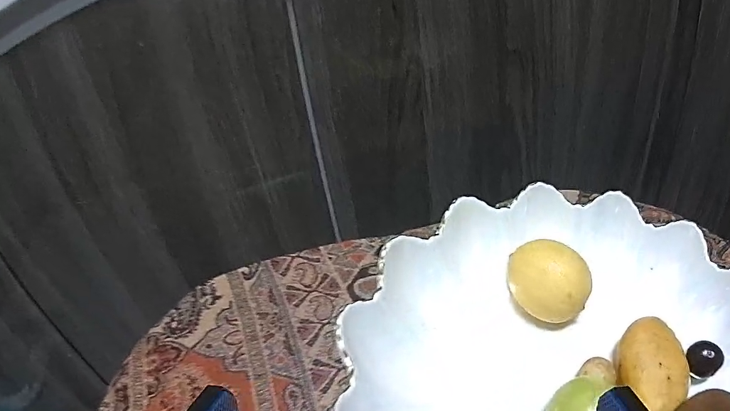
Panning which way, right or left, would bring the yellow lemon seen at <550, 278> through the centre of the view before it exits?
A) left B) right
B
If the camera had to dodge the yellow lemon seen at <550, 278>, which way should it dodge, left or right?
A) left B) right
A
